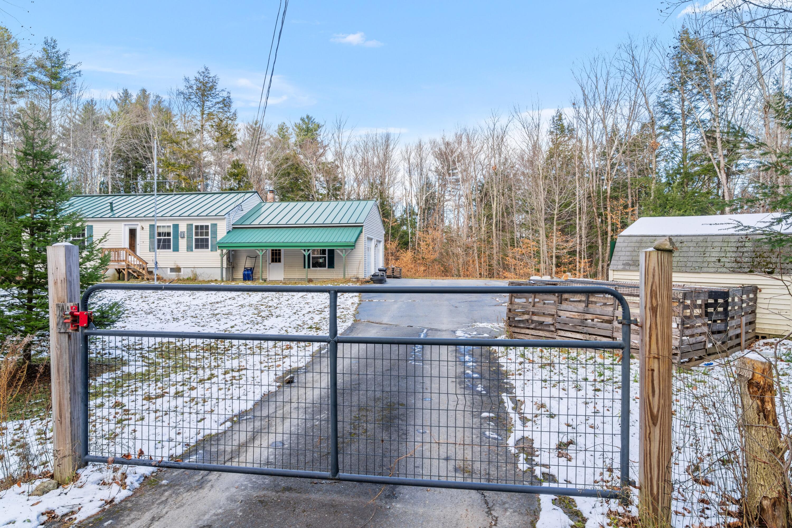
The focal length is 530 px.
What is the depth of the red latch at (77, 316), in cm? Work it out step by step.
Edge pixels: (62, 314), (92, 314)
Actual size ≈ 20.7 cm
Size in the image = 92 - 62 = 30 px
Distance from the camera = focal length × actual size / size in the image = 530 × 20.7 / 30 = 365.7 cm
